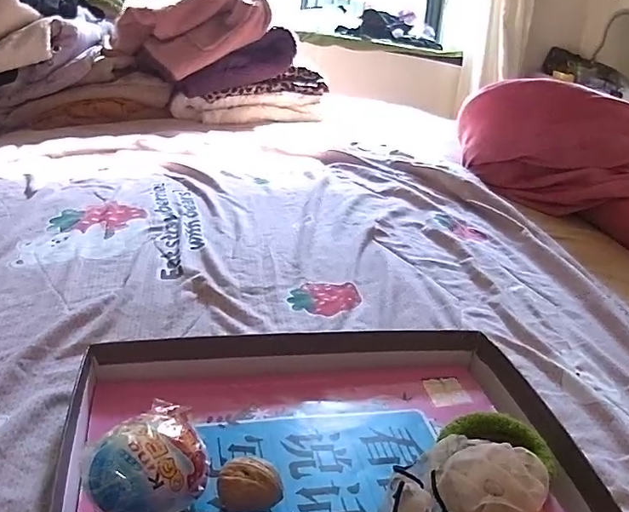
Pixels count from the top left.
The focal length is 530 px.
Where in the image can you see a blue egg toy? x=145, y=468
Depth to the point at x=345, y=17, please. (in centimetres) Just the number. 298.7
